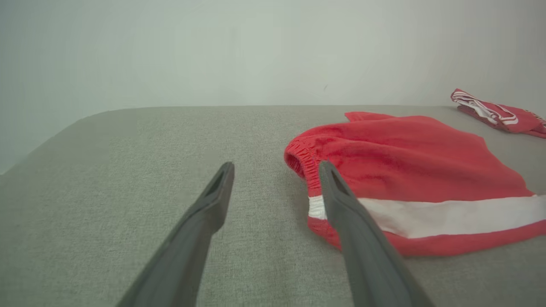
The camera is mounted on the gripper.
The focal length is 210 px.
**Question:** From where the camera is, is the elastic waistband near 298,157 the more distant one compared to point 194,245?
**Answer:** yes

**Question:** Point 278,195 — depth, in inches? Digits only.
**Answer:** 9.2

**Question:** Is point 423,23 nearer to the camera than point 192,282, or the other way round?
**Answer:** point 192,282

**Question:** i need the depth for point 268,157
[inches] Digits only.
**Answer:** 11.2

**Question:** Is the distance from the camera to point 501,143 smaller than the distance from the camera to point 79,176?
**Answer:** no

